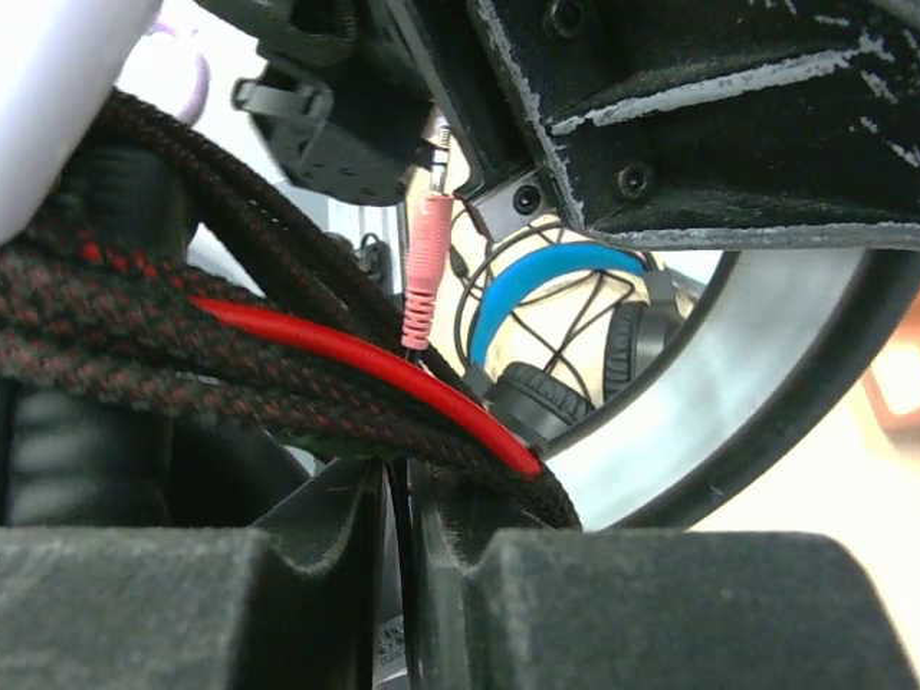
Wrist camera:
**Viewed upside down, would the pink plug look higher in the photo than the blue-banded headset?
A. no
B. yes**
A

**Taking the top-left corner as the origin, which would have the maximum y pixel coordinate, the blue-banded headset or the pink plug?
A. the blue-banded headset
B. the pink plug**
A

